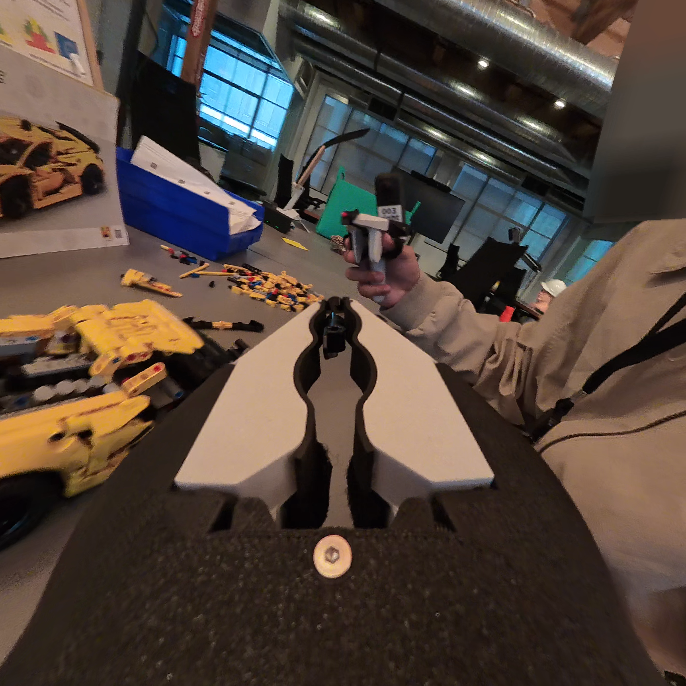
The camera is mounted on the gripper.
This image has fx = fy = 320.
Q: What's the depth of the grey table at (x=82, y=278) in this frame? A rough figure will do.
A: 36 cm
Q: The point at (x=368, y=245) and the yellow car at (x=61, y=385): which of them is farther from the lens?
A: the point at (x=368, y=245)
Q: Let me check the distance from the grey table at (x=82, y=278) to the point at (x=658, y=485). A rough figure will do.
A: 54 cm
